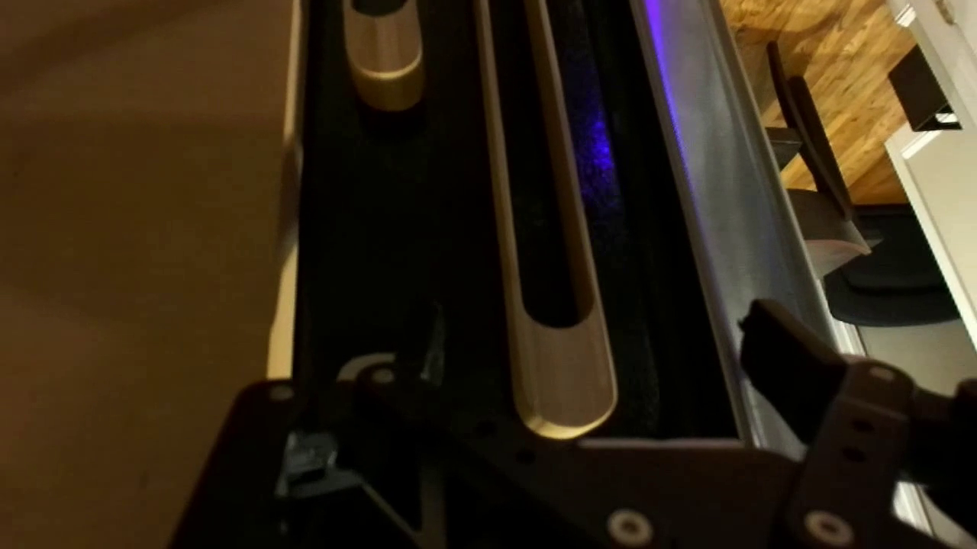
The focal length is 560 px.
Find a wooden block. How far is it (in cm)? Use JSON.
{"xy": [382, 25], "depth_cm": 19.4}
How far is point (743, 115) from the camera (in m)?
0.224
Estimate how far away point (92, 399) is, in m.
0.135
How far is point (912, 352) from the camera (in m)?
2.907
